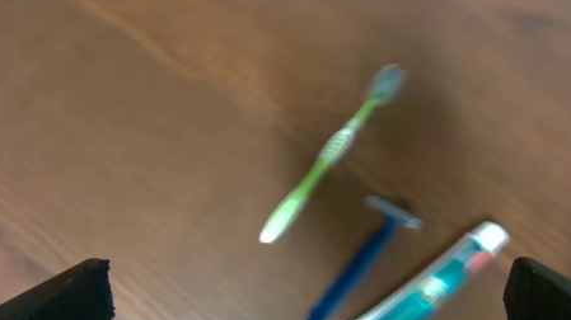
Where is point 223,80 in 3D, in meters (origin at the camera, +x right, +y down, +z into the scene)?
(-0.057, -0.073, 0.380)

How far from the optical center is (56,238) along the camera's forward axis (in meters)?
0.330

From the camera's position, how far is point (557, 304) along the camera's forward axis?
0.073 m

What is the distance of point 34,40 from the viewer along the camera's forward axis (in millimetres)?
385

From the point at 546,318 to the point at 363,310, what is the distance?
260mm

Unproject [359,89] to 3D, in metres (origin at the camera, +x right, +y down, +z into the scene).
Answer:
(0.069, -0.066, 0.383)

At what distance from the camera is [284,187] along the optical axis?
35.0 cm

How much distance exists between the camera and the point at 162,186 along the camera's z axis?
346 millimetres

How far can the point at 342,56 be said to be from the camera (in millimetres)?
393

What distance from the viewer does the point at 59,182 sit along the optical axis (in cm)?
34.4

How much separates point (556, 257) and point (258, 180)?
25.8cm

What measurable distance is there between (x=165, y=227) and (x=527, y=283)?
292mm

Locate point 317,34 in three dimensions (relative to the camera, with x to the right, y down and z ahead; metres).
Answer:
(0.032, -0.124, 0.400)

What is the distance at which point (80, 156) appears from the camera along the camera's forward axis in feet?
1.152

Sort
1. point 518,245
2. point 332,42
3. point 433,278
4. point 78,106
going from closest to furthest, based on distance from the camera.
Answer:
1. point 433,278
2. point 518,245
3. point 78,106
4. point 332,42

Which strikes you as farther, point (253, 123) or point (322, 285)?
point (253, 123)

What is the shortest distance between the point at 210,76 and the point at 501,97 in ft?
0.914

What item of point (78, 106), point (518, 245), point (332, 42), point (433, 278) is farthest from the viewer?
point (332, 42)

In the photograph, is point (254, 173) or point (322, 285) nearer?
point (322, 285)

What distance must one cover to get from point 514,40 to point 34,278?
482mm

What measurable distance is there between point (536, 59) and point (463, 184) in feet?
0.541

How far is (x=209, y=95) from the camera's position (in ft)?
1.226

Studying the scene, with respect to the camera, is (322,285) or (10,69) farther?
(10,69)
